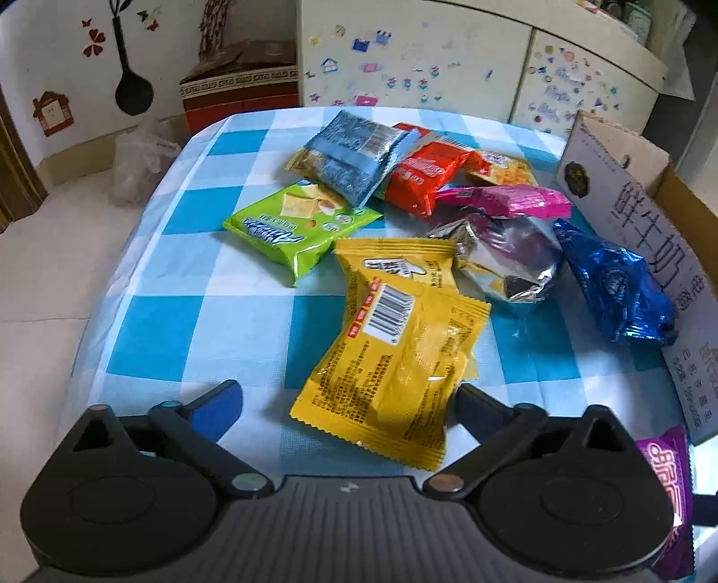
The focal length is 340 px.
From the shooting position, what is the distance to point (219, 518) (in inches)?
1.87

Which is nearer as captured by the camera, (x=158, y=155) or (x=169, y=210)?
(x=169, y=210)

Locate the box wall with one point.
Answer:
(637,232)

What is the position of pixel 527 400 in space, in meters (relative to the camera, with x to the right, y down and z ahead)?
(0.090, 0.046, 0.147)

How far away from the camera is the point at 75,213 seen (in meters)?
0.669

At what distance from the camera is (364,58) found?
288 millimetres

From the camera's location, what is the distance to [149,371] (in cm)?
15.4

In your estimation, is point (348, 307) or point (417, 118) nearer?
point (348, 307)

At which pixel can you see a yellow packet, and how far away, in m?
(395, 368), 0.134 m

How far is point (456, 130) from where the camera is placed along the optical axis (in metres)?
0.313

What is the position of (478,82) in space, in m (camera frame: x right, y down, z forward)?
(0.154, -0.268, 0.306)

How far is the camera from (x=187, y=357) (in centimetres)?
16.0

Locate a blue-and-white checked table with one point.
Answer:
(189,313)

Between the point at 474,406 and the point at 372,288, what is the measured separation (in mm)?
66

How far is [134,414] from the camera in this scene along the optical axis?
0.140 metres

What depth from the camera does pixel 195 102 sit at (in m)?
0.441

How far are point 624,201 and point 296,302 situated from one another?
253 millimetres

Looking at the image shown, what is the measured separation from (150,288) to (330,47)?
30.0 centimetres

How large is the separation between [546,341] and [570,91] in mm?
374

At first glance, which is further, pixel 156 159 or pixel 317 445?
pixel 156 159
